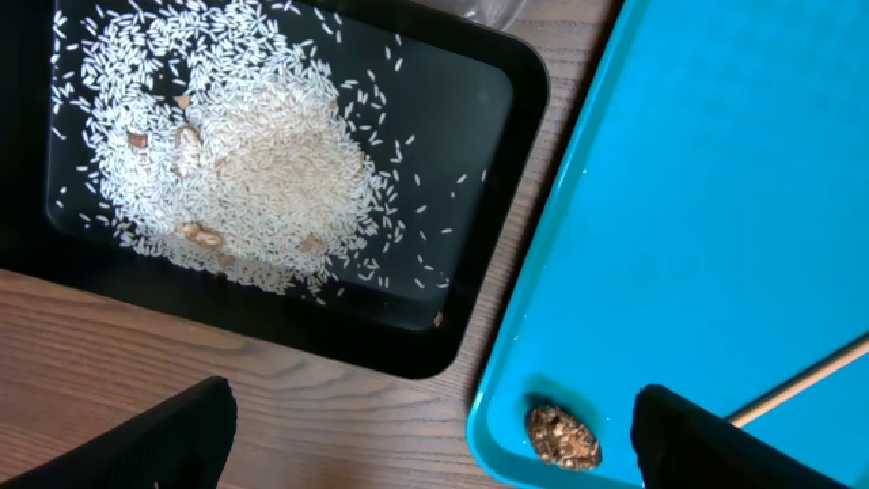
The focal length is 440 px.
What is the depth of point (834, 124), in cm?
24.5
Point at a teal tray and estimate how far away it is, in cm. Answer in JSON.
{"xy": [693, 291], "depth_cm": 27.5}
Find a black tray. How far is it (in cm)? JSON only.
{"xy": [469, 93], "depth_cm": 24.0}
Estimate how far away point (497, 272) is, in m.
0.27
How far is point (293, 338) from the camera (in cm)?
25.8
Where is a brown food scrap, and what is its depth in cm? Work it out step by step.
Pixel: (565, 443)
Edge pixels: (527, 419), (598, 464)
Size in the image = sqrt((598 - 527)^2 + (464 - 419)^2) = 84 px
Real size ≈ 5.6 cm
Depth = focal length * real size / size in the image = 440 * 5.6 / 84 = 29.3 cm
